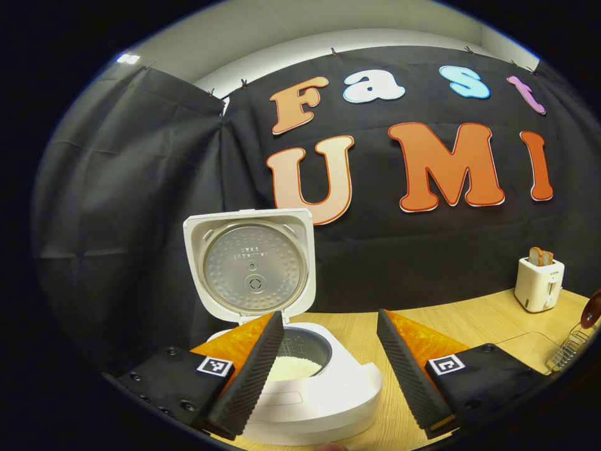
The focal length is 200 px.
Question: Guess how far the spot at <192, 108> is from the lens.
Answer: 82.7 cm

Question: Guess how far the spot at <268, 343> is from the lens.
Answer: 10.4 cm

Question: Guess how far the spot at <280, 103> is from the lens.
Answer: 78.4 cm

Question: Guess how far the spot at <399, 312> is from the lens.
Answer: 58.4 cm

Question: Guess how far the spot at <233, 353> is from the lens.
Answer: 8.1 cm

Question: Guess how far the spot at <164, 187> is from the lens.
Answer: 64.2 cm

